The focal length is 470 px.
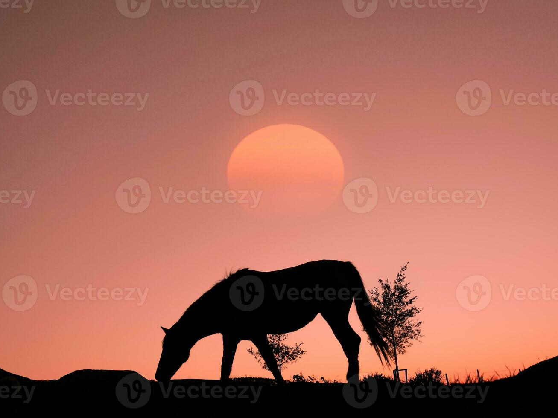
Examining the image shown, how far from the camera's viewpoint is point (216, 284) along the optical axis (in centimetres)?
1419

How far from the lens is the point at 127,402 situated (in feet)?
36.1

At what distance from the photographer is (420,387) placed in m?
11.3

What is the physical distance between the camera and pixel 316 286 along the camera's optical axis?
14089 millimetres

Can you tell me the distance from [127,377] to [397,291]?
2616 centimetres

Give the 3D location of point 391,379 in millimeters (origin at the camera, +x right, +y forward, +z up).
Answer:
(3494, 14628, -5348)

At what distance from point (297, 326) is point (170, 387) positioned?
158 inches

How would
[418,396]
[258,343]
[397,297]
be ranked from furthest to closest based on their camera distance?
1. [397,297]
2. [258,343]
3. [418,396]

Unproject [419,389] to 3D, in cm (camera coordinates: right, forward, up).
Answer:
(337, 1124, -433)

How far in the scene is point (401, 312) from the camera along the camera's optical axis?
3470cm

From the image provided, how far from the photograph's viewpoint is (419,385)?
469 inches

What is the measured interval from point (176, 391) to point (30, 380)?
422 cm

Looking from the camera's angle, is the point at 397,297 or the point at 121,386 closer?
the point at 121,386

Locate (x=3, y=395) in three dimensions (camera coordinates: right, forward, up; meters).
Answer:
(-6.12, 10.40, -4.16)

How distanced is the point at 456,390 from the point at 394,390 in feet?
5.76

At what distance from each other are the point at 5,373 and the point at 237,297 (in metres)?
6.26

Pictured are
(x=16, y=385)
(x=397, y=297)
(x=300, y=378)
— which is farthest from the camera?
(x=397, y=297)

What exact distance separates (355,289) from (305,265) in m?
1.67

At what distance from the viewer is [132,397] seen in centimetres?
1137

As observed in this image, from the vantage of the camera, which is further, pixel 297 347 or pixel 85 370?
pixel 297 347

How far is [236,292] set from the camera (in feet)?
45.1

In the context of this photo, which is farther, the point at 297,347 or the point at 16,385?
the point at 297,347

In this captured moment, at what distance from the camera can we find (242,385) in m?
13.6
